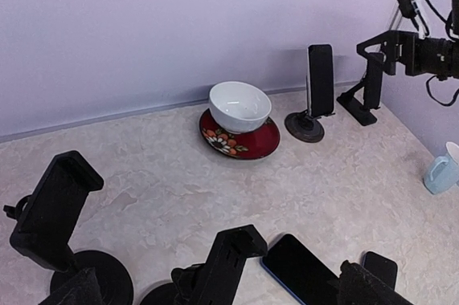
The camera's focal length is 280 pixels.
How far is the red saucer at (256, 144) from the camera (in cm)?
53.5
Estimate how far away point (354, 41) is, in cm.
71.8
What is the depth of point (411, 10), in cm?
32.3
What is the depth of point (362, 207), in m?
0.478
